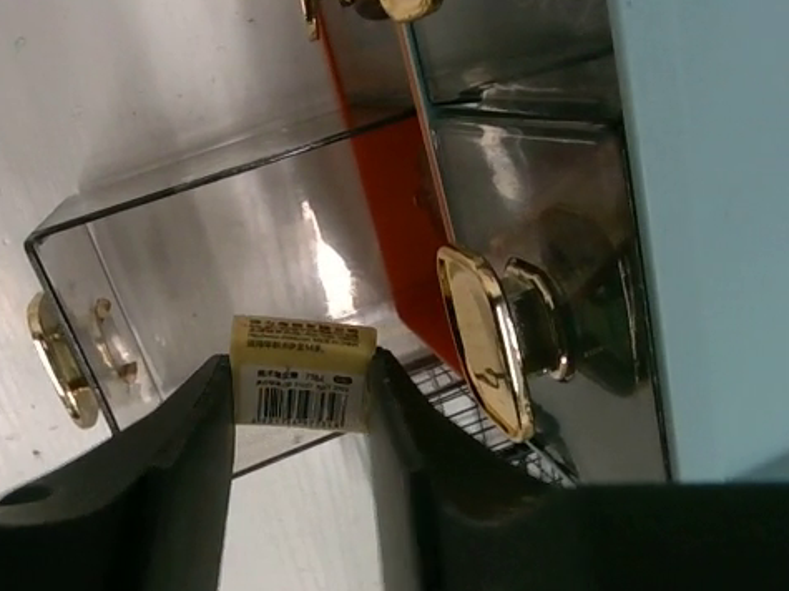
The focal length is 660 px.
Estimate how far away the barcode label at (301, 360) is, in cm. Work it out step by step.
Actual size ≈ 2.4 cm
Endpoints: (296, 428), (305, 320)
Size in the image = sqrt((305 - 296)^2 + (428 - 320)^2) = 108 px
Distance = focal length * actual size / size in the image = 660 * 2.4 / 108 = 14.7 cm
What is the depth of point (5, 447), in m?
0.224
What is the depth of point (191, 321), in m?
0.229
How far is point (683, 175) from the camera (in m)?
0.089
